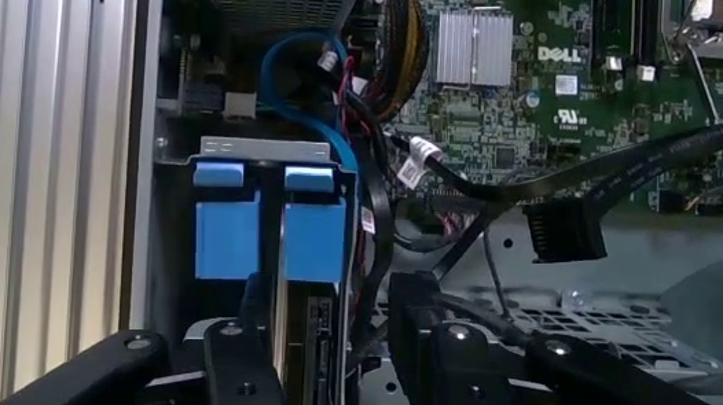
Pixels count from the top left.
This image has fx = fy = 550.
Q: How wide should I open the fingers to get around the connector at column 565, row 224?
A: 1.5cm
Q: What's the z-distance of the connector at column 565, row 224 from the camera?
A: 12.3cm
